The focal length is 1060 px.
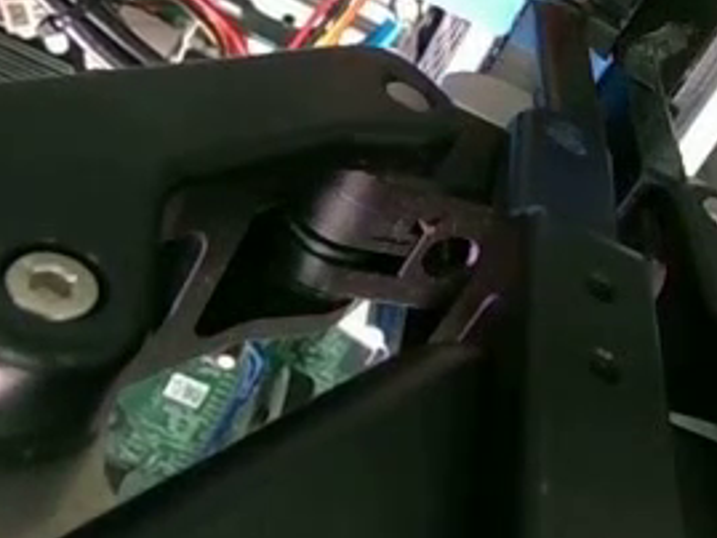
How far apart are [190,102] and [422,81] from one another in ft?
0.097

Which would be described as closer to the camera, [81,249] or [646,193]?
[81,249]

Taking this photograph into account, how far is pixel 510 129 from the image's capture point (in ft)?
0.384

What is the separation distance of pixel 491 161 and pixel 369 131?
0.019 meters

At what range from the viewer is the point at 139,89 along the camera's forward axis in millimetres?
94

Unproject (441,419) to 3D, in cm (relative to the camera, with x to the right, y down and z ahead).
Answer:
(0.6, 1.1, 8.2)

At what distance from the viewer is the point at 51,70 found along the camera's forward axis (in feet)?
1.035

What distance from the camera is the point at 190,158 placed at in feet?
0.292

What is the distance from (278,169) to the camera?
9.7cm

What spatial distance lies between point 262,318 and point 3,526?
43 millimetres

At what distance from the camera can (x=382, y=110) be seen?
0.348ft

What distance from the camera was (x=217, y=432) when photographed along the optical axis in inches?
15.44

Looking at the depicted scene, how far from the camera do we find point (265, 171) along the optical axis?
0.314ft

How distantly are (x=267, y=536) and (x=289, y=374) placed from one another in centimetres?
27.5

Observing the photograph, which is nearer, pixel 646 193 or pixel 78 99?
pixel 78 99

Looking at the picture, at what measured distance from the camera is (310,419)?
0.078m

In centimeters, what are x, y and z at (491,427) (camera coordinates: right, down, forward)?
(1.0, 1.2, 7.9)

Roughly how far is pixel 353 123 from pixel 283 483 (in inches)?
1.61

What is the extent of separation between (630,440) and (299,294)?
0.045 metres

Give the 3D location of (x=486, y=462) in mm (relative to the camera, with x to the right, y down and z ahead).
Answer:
(9, 14, 77)
